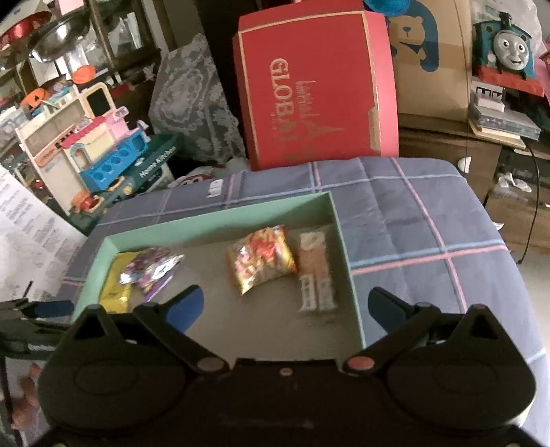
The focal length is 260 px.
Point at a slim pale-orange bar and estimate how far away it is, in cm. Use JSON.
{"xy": [315, 272], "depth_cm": 27.0}
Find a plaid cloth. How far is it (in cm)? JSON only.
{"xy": [430, 224], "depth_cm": 31.6}
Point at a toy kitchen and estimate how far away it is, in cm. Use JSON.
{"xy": [100, 151], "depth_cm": 73.0}
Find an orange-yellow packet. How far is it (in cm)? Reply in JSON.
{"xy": [263, 260], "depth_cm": 28.4}
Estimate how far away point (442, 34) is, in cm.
34.1
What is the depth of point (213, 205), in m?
0.452
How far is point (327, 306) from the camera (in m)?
0.242
